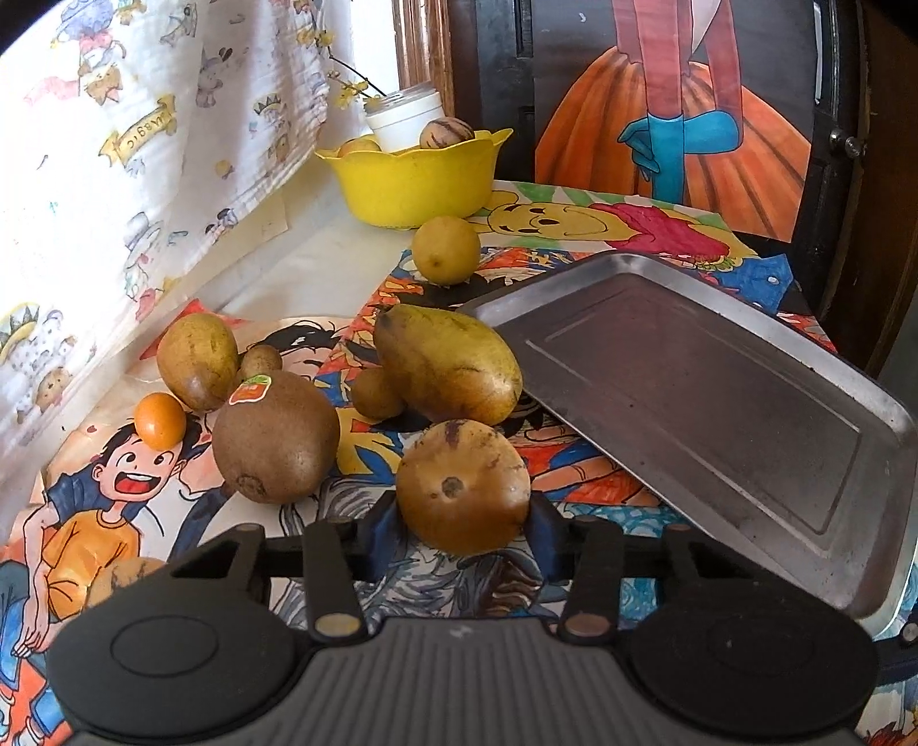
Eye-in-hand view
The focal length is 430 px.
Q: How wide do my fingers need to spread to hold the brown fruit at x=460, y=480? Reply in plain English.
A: It measures about 4.3 centimetres.
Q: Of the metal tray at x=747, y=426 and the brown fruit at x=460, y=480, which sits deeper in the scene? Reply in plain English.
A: The metal tray, I'd say.
